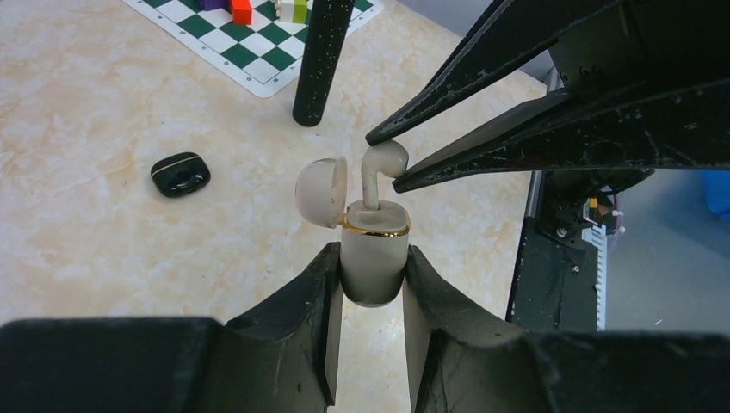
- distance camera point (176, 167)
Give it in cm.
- Around 38 centimeters.
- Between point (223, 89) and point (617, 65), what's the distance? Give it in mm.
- Around 461 millimeters.
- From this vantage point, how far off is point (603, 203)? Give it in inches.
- Around 23 inches.
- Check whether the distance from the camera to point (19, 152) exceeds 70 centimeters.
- No.
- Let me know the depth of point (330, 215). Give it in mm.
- Around 113 millimeters.
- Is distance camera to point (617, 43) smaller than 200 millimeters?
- Yes.
